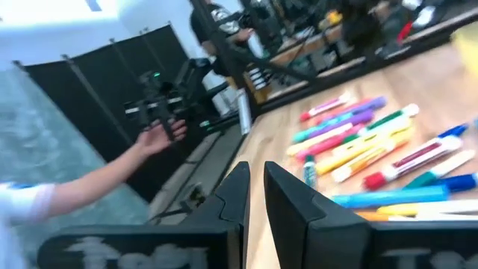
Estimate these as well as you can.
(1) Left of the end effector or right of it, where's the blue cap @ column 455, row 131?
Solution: right
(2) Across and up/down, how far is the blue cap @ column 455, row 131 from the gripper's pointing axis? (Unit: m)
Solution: right by 0.270m, down by 0.051m
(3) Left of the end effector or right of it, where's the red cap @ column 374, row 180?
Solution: right
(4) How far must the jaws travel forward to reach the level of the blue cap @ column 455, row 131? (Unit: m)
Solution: roughly 0.196m
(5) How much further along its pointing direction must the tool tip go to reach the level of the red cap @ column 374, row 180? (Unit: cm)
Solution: roughly 16.6cm
